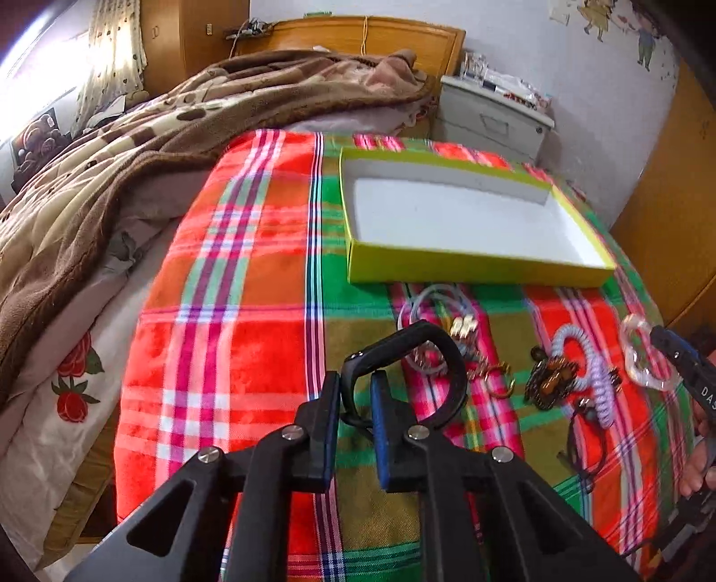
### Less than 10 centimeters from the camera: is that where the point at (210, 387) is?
no

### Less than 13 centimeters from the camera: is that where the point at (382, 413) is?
yes

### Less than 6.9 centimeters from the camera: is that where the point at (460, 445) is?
no

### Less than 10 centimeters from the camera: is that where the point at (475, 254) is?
no

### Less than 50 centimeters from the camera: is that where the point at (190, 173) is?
yes

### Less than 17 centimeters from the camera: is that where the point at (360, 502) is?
yes

